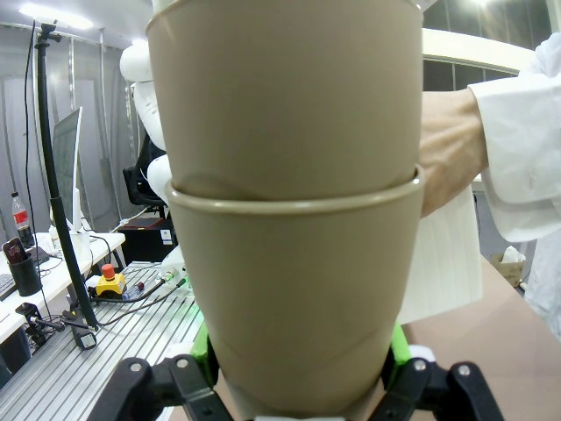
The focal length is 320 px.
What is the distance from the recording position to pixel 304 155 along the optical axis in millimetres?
57

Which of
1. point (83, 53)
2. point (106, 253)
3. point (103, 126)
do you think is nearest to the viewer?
point (106, 253)

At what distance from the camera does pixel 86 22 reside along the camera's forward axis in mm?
2563

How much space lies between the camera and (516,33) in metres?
4.375

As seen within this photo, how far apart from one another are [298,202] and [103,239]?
1135 mm

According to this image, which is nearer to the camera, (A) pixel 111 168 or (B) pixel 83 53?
(B) pixel 83 53

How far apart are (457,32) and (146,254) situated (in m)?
6.659

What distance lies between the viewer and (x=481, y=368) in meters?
0.351

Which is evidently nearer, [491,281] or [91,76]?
[491,281]

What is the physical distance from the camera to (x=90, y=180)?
3190 mm

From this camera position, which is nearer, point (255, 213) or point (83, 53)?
point (255, 213)

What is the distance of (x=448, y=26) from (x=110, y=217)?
6742 millimetres

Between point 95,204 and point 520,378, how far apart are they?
3.939 meters

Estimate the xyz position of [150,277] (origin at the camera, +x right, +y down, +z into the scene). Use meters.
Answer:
(-0.430, 0.187, 0.962)

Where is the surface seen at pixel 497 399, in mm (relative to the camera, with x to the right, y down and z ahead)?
(285, 234, 292)

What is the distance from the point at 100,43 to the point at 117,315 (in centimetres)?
377.0

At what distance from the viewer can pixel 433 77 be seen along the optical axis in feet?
17.767

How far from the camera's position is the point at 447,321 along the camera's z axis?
470 mm

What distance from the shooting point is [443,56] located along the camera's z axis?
5.093m

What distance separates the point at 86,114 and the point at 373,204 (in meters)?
3.896

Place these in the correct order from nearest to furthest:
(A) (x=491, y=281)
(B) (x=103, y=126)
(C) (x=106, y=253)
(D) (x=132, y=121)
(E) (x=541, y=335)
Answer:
(E) (x=541, y=335) → (A) (x=491, y=281) → (C) (x=106, y=253) → (B) (x=103, y=126) → (D) (x=132, y=121)

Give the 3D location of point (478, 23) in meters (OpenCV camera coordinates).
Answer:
(3.993, -3.994, 4.507)

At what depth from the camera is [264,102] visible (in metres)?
0.053
